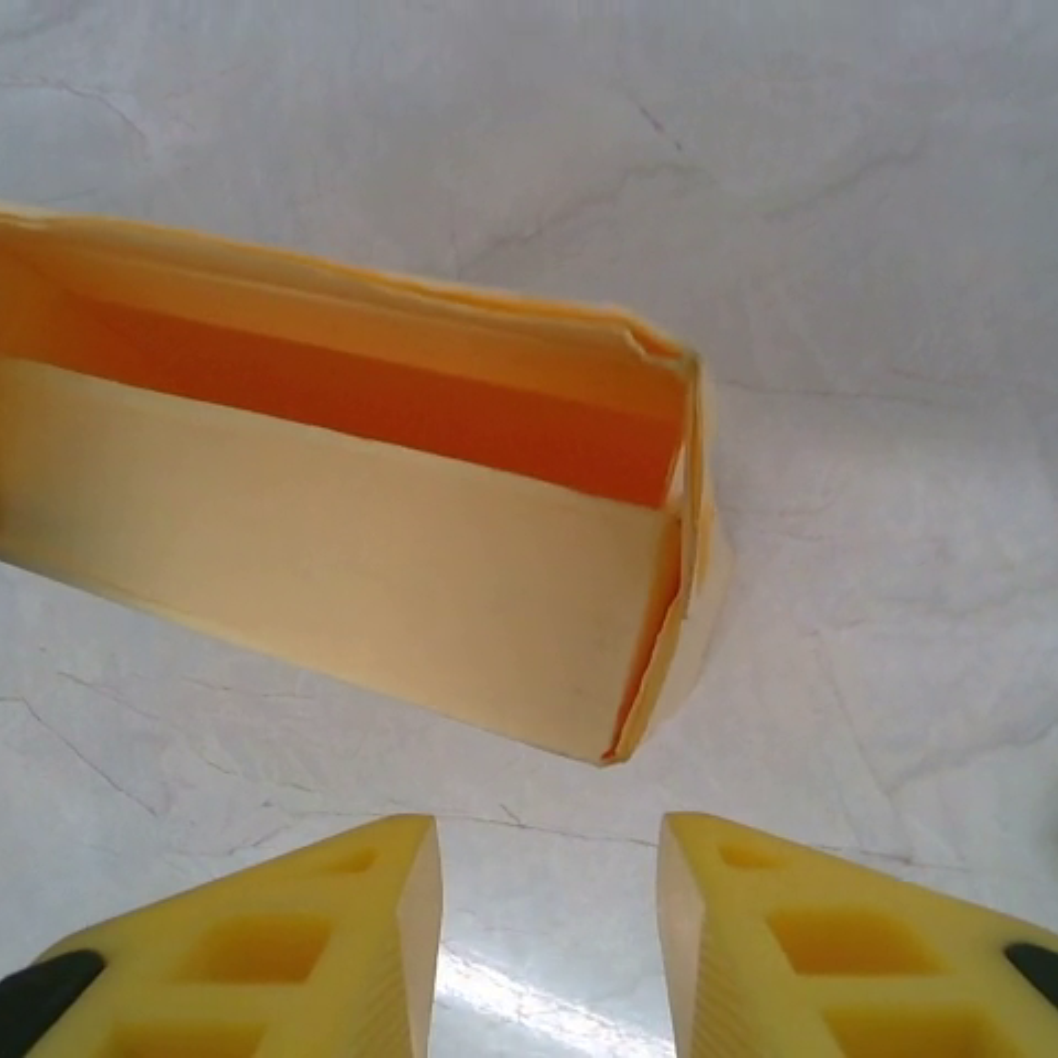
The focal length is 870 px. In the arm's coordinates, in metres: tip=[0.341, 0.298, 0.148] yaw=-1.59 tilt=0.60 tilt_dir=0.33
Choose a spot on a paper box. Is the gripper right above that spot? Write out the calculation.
Paper box: at (311, 532)
Spot straight below the gripper: (663, 719)
Offset right in the picture: about -0.044 m
Offset up in the picture: about 0.039 m
Picture right, in the arm's axes = (cos(yaw), sin(yaw)) = (cos(-1.59), sin(-1.59)) = (-0.019, -1.000)
Picture up, in the arm's axes = (-sin(yaw), cos(yaw)) = (1.000, -0.019)
Move = offset right * picture right + offset up * picture up = -0.044 * (-0.019, -1.000) + 0.039 * (1.000, -0.019) = (0.040, 0.043) m
New position = tip + move = (0.341, 0.298) + (0.040, 0.043) = (0.381, 0.341) m
Length of the move = sqrt(0.040^2 + 0.043^2) = 0.059 m
Lined up (within 0.02 m)? 0.059 >= 0.02, so no
